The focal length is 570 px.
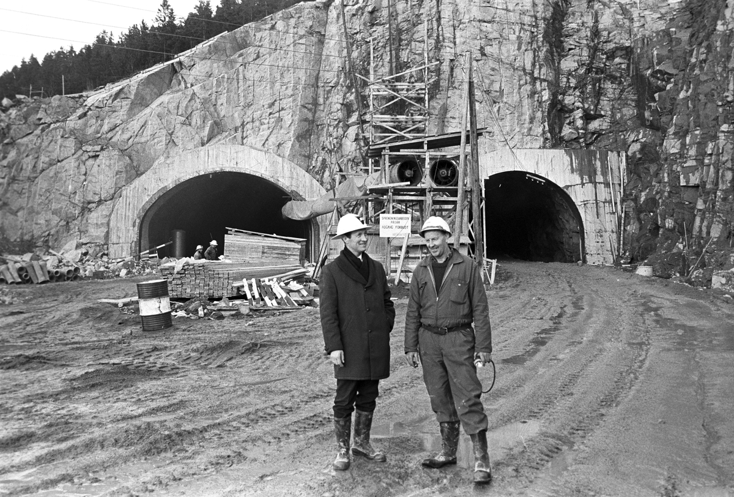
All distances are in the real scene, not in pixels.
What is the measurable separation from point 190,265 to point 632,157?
52.3 feet

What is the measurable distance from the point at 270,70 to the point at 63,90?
12.5 m

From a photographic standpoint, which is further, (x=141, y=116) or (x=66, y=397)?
(x=141, y=116)

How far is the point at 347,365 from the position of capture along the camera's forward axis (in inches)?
160

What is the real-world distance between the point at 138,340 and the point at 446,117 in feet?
53.0

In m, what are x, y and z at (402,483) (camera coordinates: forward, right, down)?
(3.72, 0.23, 1.53)

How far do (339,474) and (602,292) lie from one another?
11.6 metres

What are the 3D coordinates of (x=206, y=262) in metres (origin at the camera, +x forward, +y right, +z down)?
(13.70, -3.84, 0.34)

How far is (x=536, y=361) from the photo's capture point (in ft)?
24.2

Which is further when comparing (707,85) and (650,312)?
(707,85)

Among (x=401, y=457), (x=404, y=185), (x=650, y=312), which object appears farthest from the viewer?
(x=404, y=185)

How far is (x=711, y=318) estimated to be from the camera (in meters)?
10.1

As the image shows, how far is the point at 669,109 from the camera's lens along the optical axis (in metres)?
20.7

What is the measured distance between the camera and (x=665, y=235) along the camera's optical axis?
17688 mm

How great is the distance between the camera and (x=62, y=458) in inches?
165

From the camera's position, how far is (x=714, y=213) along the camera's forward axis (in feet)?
48.8

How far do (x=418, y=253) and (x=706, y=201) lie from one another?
26.0 feet

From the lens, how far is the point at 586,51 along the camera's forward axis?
2269 centimetres

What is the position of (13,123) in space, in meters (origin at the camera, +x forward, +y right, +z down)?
(23.91, -14.74, -5.20)

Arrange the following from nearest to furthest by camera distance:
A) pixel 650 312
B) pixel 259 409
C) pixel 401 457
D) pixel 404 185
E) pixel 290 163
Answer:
pixel 401 457, pixel 259 409, pixel 650 312, pixel 404 185, pixel 290 163

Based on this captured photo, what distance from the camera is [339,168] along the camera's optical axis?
21.2 metres

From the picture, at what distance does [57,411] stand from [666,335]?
8262mm

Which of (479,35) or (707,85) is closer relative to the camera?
(707,85)
